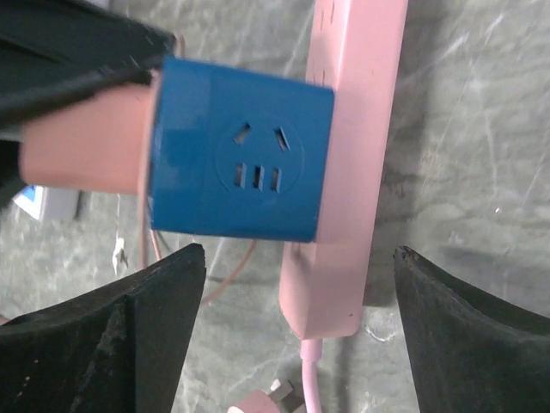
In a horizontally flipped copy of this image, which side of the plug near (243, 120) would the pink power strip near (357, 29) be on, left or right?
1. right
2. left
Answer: 2
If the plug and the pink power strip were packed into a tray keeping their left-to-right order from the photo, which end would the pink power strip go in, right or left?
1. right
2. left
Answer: 1
